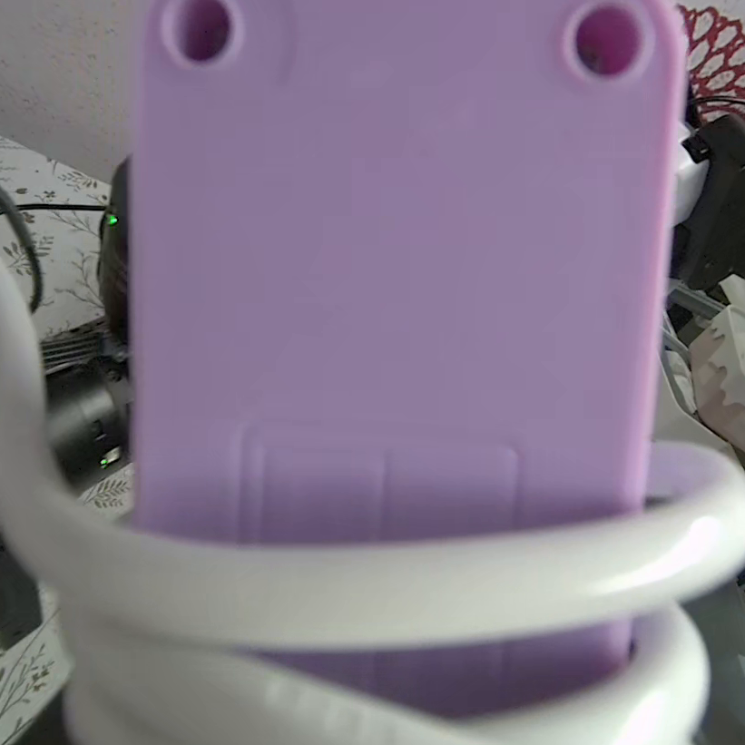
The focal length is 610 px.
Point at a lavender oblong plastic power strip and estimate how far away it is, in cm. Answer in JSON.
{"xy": [398, 195], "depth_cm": 5.6}
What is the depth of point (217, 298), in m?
0.058
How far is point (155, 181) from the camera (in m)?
0.056
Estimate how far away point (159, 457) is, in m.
0.060
